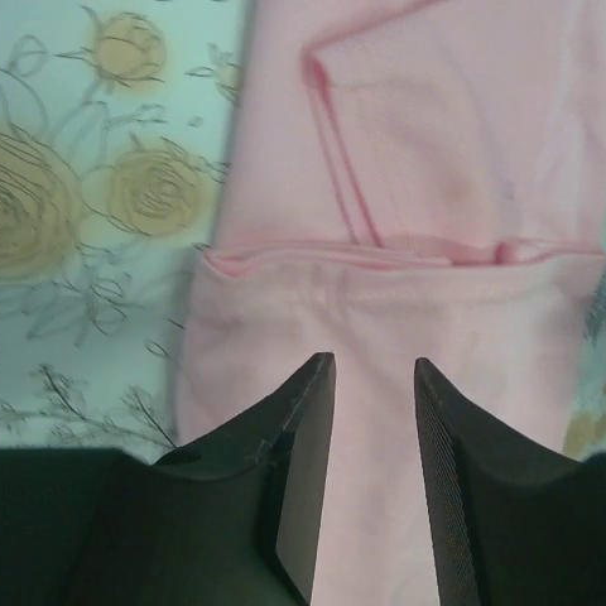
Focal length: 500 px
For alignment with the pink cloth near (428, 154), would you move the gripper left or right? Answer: Right
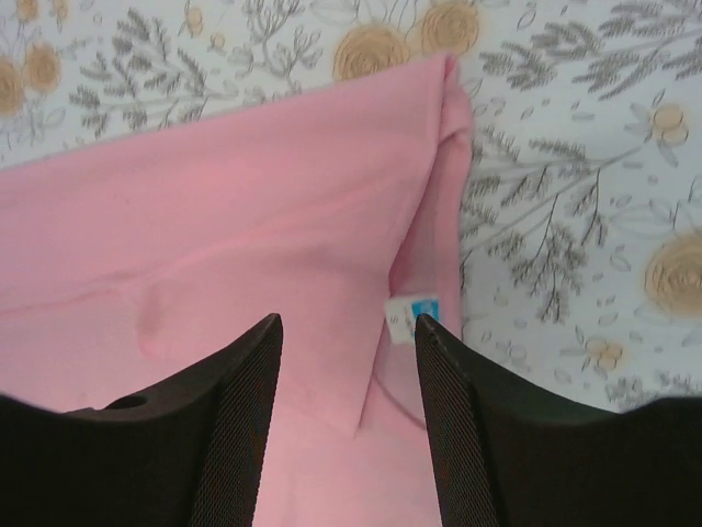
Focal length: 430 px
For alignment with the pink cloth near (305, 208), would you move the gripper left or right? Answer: Left
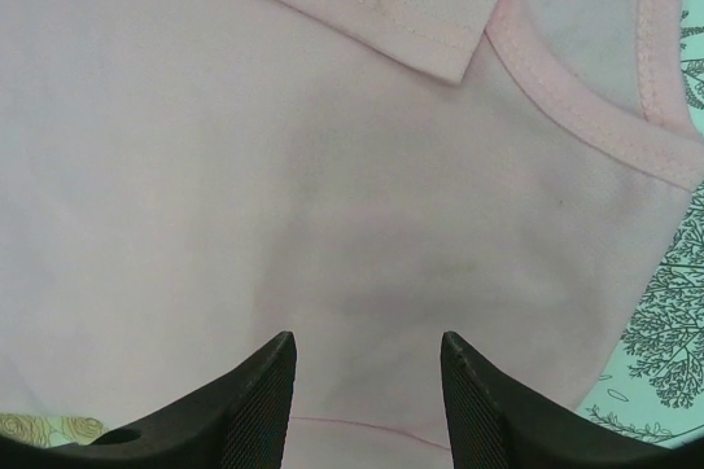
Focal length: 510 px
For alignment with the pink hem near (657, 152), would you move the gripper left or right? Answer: Right
